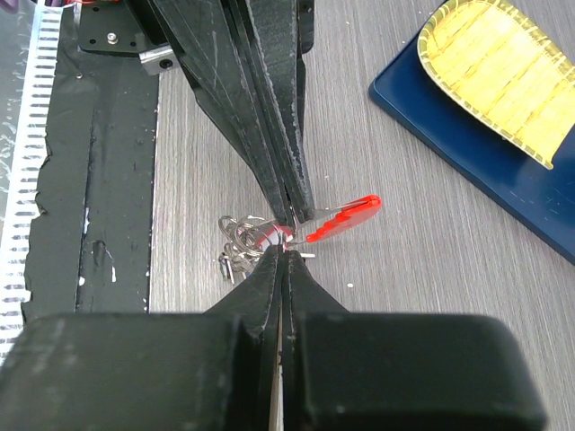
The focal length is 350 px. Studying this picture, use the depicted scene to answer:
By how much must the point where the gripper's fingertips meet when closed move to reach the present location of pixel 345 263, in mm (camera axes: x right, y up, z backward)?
(59, -30, -200)

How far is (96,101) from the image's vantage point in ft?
1.149

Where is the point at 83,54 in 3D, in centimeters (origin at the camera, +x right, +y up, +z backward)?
(-21.3, 16.6, -36.0)

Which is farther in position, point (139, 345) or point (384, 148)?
point (384, 148)

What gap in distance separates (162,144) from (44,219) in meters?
0.126

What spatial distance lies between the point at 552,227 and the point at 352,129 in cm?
25.2

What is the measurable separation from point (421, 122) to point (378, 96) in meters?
0.060

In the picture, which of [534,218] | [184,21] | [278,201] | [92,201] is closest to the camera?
[184,21]

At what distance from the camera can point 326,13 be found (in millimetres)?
421

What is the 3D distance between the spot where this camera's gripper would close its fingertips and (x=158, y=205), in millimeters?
225

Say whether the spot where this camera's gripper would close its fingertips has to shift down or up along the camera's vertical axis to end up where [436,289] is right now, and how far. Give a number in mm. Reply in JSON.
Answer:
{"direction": "down", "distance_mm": 58}

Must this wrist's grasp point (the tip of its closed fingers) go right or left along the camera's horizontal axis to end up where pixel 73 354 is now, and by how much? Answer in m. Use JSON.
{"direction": "left", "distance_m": 0.017}

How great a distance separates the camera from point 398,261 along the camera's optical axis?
1.176 feet

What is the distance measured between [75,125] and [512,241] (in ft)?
1.547

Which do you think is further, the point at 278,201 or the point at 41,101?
the point at 41,101

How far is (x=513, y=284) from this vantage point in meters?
0.371

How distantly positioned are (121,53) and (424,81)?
340 mm

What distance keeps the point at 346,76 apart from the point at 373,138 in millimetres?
81

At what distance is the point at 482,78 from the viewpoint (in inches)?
16.56

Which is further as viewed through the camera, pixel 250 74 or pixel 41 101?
pixel 41 101

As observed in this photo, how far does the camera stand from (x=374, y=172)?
379 millimetres

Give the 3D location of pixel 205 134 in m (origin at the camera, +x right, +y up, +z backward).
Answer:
(-0.086, 0.083, -0.361)

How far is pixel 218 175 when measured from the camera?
35.2cm

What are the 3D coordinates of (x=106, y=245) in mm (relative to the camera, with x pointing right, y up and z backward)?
(-167, -28, -320)

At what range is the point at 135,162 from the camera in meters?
0.343

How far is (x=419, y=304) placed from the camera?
35.1 cm

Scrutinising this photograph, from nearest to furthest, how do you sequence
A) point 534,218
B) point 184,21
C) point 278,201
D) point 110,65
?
point 184,21 < point 278,201 < point 110,65 < point 534,218
